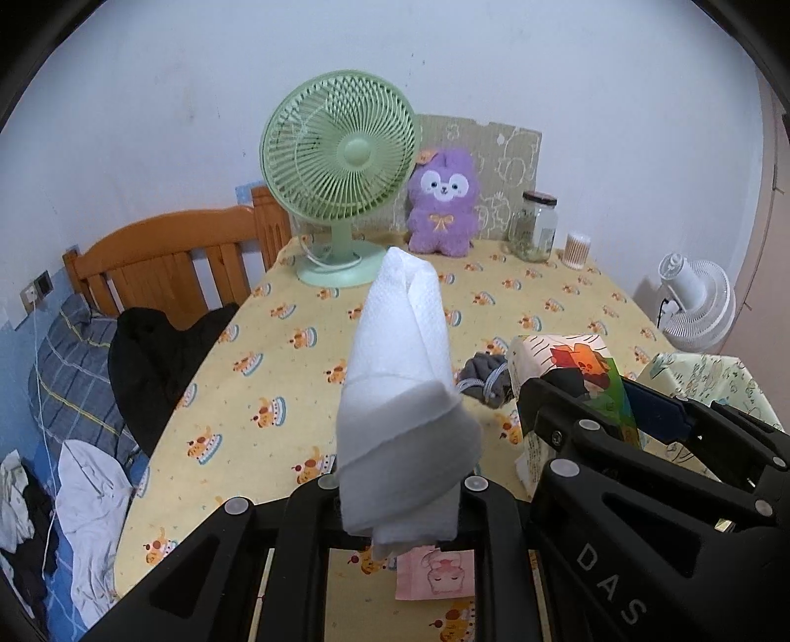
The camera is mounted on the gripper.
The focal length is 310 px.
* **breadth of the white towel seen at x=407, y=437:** 2.6 cm
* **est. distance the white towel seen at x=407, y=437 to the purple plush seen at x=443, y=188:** 55.3 cm
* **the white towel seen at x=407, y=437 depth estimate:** 5.8 cm
